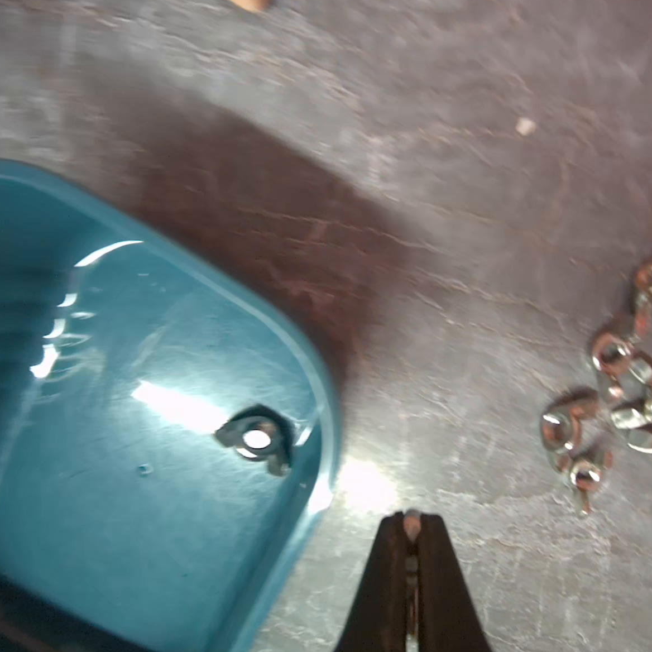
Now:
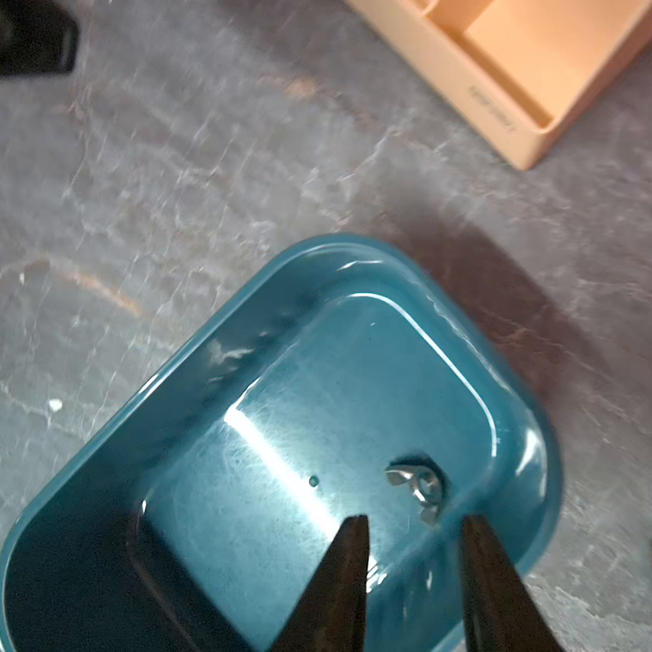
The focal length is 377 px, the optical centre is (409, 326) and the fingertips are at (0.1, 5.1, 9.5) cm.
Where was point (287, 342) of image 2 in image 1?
[45, 332]
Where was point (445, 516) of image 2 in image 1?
[295, 458]
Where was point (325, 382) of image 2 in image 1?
[112, 365]
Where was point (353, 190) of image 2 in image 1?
[59, 110]
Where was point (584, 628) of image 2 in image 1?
[476, 519]
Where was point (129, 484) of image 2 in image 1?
out of view
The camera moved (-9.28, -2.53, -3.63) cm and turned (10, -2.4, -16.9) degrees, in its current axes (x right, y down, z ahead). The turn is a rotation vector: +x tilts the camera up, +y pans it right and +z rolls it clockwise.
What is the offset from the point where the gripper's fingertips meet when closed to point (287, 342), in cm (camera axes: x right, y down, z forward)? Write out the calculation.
Same point in image 1: (45, 332)
Lens distortion: small
Without the rotation = (45, 332) rotated by (-10, 2.4, 16.9) degrees = (80, 296)
Disparity in x = 80 - 287 = -207 px
Pixels from centre = 80 - 409 = -329 px
Depth = (focal length × move right - pixels from centre × move ahead) / disparity = (377 × (-9.28) - (-329) × (-3.63)) / (-207) = (-3498.56 - 1194.27) / (-207) = -4692.83 / (-207) = 22.7 cm
Right of the camera = (x - centre x) × depth / focal length = (287 - 409) × 22.7 / 377 = -7.3 cm
Down from the camera = (y - centre y) × depth / focal length = (342 - 326) × 22.7 / 377 = 1.0 cm
Offset = (right, down, depth) - fingertips = (-7.3, 1.0, 22.7) - (0.1, 5.1, 9.5) = (-7.4, -4.1, 13.2) cm
Between the fingers? no
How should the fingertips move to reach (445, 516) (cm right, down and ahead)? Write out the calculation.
Same point in image 1: (295, 458)
Lens distortion: small
Without the rotation = (295, 458) rotated by (-10, 2.4, 16.9) degrees = (259, 494)
Disparity in x = 259 - 445 = -186 px
Pixels from centre = 259 - 409 = -150 px
Depth = (focal length × move right - pixels from centre × move ahead) / disparity = (377 × (-9.28) - (-150) × (-3.63)) / (-186) = (-3498.56 - 544.5) / (-186) = -4043.06 / (-186) = 21.7 cm
Right of the camera ≈ 2.1 cm
Down from the camera ≈ 10.2 cm
Offset = (right, down, depth) - fingertips = (2.1, 10.2, 21.7) - (0.1, 5.1, 9.5) = (2.0, 5.1, 12.2) cm
Between the fingers? no
